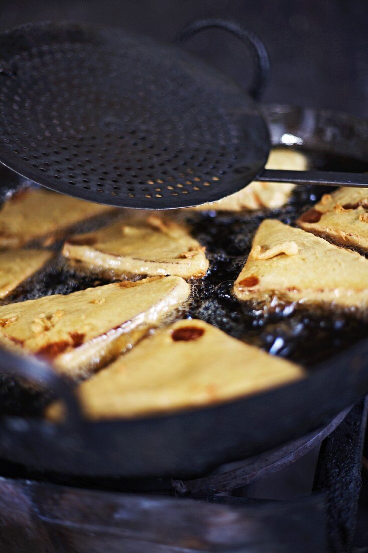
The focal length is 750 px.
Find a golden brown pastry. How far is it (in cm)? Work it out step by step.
Pixel: (180, 372)
Edges: (49, 408), (297, 366)
Apparent size = √((297 - 49)² + (408 - 366)²) = 252 px
True size ≈ 13.3 cm
Distance = focal length · true size / apparent size = 750 · 13.3 / 252 = 39.6 cm
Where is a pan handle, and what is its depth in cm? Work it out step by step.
Pixel: (246, 39)
Edges: (197, 19), (269, 72)
Apparent size = √((269 - 197)² + (72 - 19)²) = 89 px
True size ≈ 7.2 cm
Distance = focal length · true size / apparent size = 750 · 7.2 / 89 = 60.7 cm
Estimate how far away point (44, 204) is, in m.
0.59
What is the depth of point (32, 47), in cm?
54.0
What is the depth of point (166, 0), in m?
0.80
